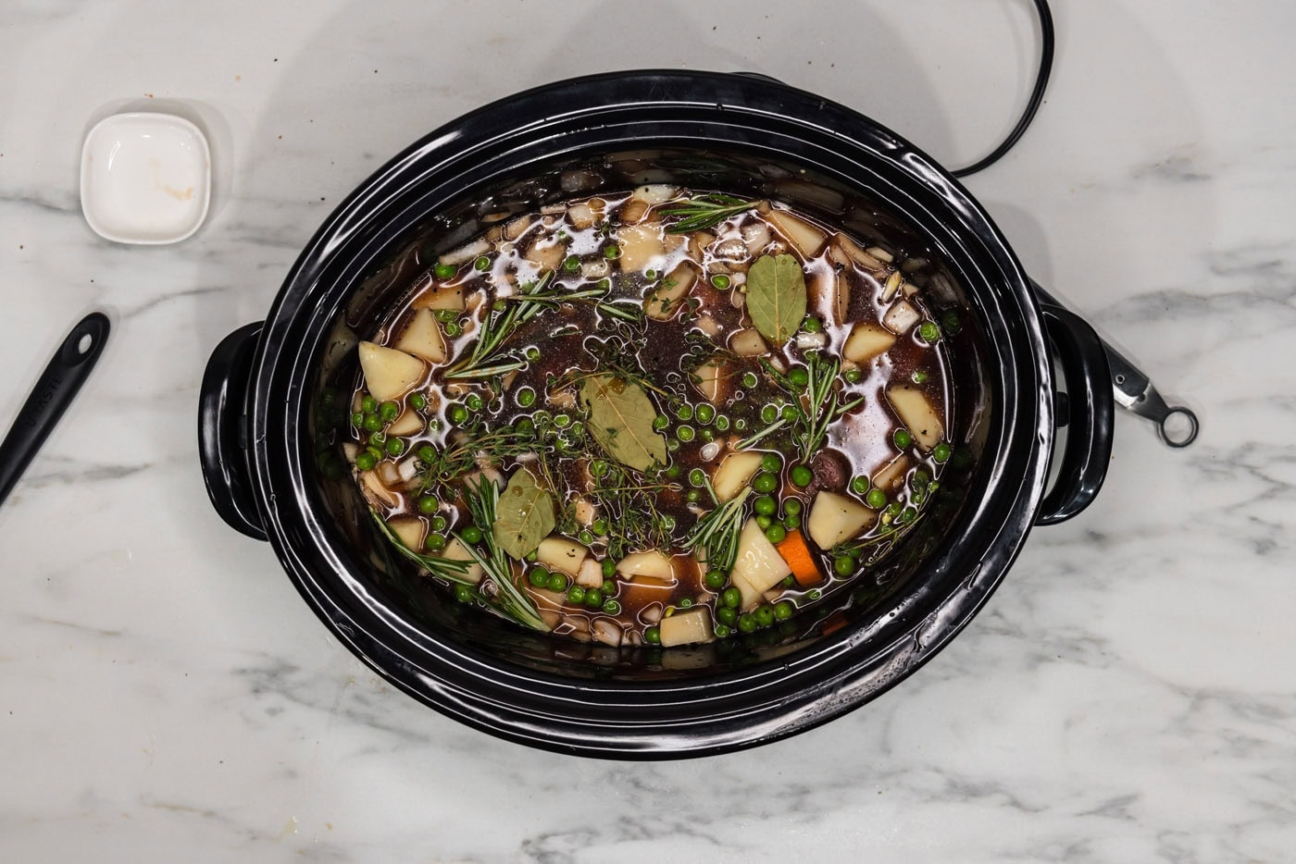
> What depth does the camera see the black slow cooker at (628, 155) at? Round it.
roughly 0.56 m
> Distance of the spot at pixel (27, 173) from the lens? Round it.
roughly 0.66 m
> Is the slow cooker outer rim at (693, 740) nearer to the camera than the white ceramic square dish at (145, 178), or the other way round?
the slow cooker outer rim
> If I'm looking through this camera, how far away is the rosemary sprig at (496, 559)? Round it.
roughly 0.61 m
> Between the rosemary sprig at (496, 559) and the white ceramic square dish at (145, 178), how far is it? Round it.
roughly 0.29 m
